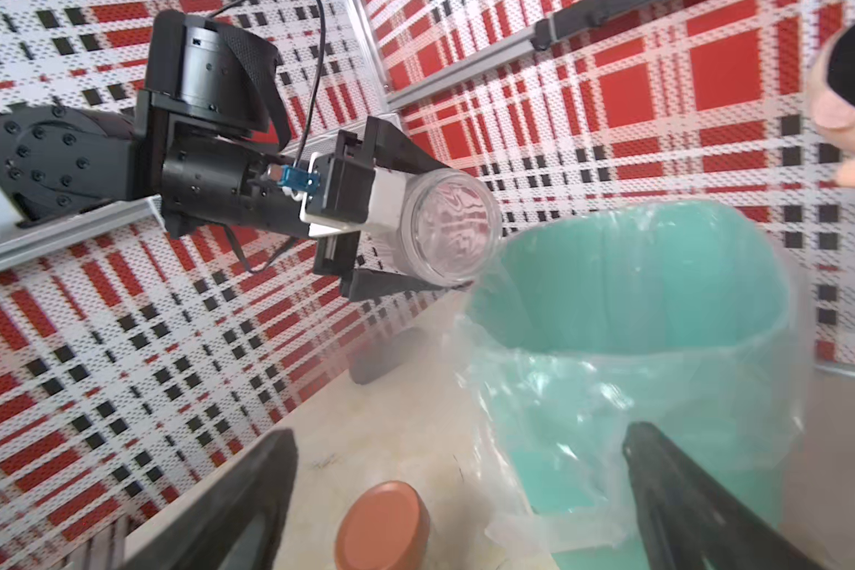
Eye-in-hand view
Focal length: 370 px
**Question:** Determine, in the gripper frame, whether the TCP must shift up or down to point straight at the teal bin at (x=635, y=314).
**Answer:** down

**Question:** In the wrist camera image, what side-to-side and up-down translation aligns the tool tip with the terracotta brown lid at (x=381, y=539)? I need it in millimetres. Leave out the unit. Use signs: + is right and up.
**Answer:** (-65, -256)

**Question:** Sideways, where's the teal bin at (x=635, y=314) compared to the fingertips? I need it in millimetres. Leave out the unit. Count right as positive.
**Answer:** +186

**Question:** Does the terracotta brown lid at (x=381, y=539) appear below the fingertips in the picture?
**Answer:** yes

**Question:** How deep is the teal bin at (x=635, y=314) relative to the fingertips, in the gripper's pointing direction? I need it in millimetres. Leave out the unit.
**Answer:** 260

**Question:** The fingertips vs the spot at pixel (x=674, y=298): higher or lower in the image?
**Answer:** lower

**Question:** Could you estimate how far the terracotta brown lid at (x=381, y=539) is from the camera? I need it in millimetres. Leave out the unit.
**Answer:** 312

